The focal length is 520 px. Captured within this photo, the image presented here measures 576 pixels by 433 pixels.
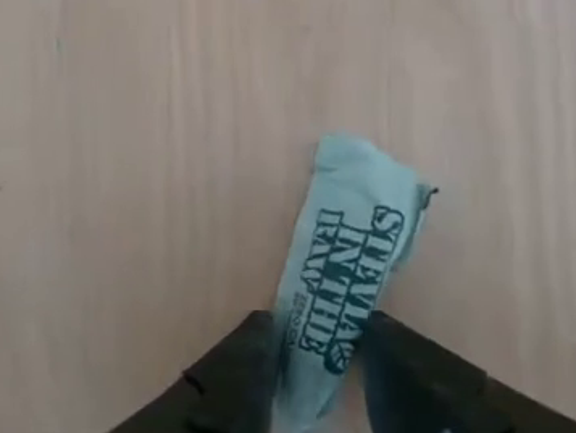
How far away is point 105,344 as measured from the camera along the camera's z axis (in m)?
0.10

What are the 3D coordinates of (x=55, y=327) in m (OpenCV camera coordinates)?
(-0.045, 0.021, 0.098)

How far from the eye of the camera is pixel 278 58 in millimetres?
102

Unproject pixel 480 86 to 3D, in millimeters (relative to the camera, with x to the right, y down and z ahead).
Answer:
(38, -25, 105)

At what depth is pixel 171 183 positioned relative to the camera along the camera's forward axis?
0.10 m

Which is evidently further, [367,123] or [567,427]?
[367,123]

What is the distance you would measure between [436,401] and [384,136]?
0.05m

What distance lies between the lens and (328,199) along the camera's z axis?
9.6cm

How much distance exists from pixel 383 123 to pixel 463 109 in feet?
0.05

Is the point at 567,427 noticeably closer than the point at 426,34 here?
Yes

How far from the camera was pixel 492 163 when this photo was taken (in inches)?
4.16

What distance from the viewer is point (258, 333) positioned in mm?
91

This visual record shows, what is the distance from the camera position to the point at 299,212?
0.10 meters

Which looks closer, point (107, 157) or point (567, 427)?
point (567, 427)

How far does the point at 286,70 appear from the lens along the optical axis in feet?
0.33

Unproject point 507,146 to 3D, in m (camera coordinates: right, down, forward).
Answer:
(0.043, -0.014, 0.106)

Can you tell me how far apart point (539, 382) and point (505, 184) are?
0.04 metres

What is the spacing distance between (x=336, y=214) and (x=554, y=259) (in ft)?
0.15

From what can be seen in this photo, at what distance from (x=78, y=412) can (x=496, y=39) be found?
4.33 inches

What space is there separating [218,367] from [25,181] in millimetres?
54

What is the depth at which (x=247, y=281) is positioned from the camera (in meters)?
0.10
